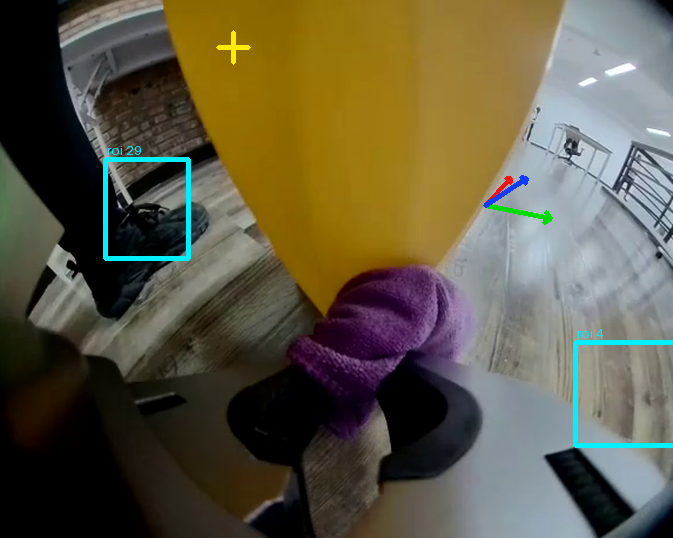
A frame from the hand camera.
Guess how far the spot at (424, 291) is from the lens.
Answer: The spot at (424, 291) lies at roughly 8.2 centimeters from the camera.
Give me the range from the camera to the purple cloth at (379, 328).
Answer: The purple cloth at (379, 328) appears at a camera distance of 7.5 centimeters.
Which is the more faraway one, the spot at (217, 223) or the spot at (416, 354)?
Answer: From the camera's viewpoint, the farther of the spot at (217, 223) and the spot at (416, 354) is the spot at (217, 223).
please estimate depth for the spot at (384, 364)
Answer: The spot at (384, 364) lies at roughly 6.8 centimeters from the camera.
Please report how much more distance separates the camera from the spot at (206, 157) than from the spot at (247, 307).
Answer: In this image, the spot at (206, 157) is behind the spot at (247, 307) by roughly 75.4 centimeters.
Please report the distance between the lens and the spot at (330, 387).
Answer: In camera coordinates, the spot at (330, 387) has a depth of 6.4 centimeters.
